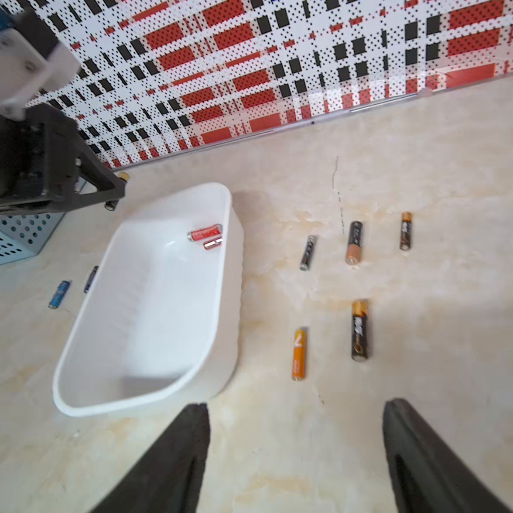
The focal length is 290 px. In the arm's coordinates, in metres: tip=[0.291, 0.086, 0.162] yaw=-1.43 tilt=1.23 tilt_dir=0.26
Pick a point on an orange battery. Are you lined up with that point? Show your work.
Orange battery: at (299, 347)
Going straight down, the gripper lands at: (360, 491)
Error right in the image ≈ -0.039 m
Error up in the image ≈ 0.100 m
Image right, in the arm's axes = (cos(yaw), sin(yaw)) = (cos(-1.43), sin(-1.43)) = (0.140, -0.990)
Image up, in the arm's axes = (-sin(yaw), cos(yaw)) = (0.990, 0.140)
Move = error right × image right + error up × image up = -0.039 × (0.140, -0.990) + 0.100 × (0.990, 0.140) = (0.094, 0.053) m
Target = tip + move = (0.291, 0.086) + (0.094, 0.053) = (0.385, 0.139) m
Distance to move = √(0.094² + 0.053²) = 0.108 m
Lined up (within 0.02 m)? 0.108 ≥ 0.02, so no
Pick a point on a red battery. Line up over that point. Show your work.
Red battery: at (212, 231)
Going straight down, the gripper lands at: (360, 491)
Error right in the image ≈ -0.157 m
Error up in the image ≈ 0.267 m
Image right, in the arm's axes = (cos(yaw), sin(yaw)) = (cos(-1.43), sin(-1.43)) = (0.140, -0.990)
Image up, in the arm's axes = (-sin(yaw), cos(yaw)) = (0.990, 0.140)
Move = error right × image right + error up × image up = -0.157 × (0.140, -0.990) + 0.267 × (0.990, 0.140) = (0.242, 0.193) m
Target = tip + move = (0.291, 0.086) + (0.242, 0.193) = (0.533, 0.279) m
Distance to move = √(0.242² + 0.193²) = 0.310 m
Lined up before moving (within 0.02 m)? 0.310 ≥ 0.02, so no
